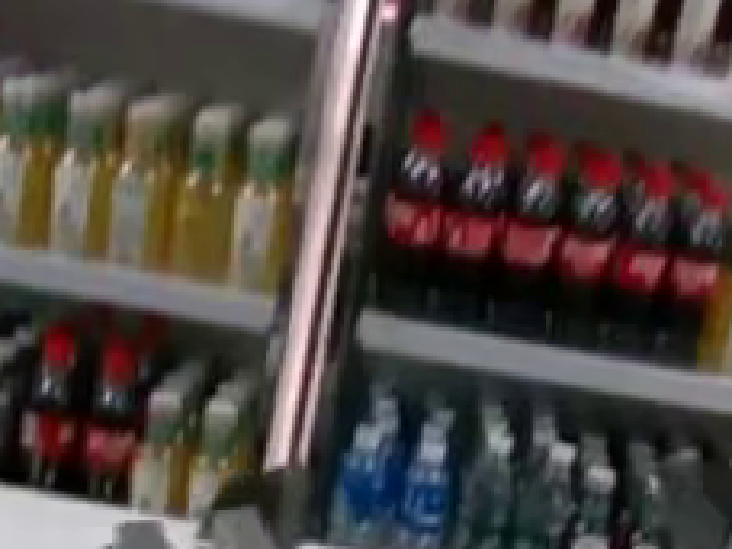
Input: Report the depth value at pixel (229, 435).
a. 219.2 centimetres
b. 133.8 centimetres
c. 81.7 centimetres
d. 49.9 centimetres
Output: b. 133.8 centimetres
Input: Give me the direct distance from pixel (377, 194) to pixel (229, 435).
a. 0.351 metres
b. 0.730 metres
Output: a. 0.351 metres
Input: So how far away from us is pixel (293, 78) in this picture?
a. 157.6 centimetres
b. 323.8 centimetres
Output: a. 157.6 centimetres
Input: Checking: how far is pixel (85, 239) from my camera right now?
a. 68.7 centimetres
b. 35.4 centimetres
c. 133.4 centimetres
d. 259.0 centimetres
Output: c. 133.4 centimetres
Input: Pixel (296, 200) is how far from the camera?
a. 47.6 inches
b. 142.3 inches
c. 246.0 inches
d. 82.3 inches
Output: a. 47.6 inches
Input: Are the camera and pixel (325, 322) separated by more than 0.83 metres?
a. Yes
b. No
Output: a. Yes
